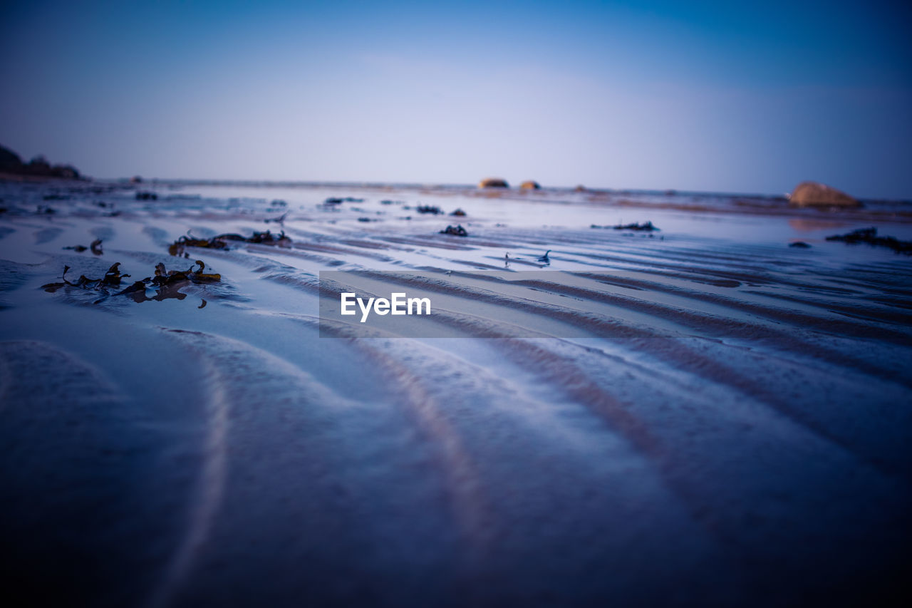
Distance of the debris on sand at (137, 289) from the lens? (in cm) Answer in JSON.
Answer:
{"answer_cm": 115.7}
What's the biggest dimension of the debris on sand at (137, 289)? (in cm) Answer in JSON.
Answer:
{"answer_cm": 42.1}
